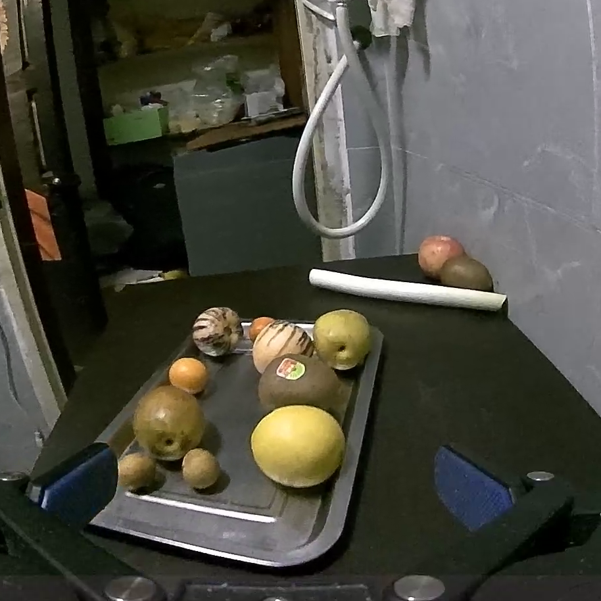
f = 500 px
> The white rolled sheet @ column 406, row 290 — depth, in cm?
around 57.5 centimeters
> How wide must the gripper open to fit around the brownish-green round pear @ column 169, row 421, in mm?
around 57 millimeters
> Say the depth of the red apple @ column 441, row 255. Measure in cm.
around 61.2 centimeters
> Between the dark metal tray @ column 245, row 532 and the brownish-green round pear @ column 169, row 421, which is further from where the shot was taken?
the brownish-green round pear
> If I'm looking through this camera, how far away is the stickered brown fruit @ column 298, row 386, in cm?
around 38.8 centimeters
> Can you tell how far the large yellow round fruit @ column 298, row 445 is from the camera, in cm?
around 31.4 centimeters
